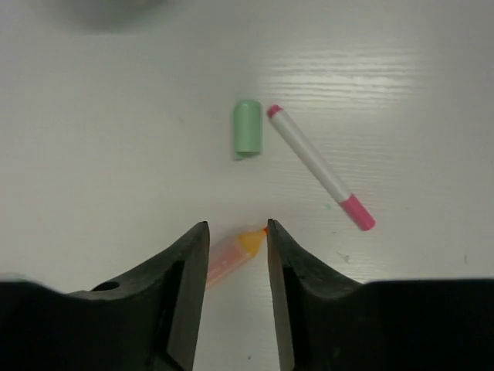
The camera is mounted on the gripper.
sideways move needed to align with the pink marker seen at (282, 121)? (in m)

0.033 metres to the right

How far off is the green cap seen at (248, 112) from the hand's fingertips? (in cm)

Approx. 11.8 centimetres

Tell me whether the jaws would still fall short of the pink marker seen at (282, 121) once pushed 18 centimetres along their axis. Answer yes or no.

No

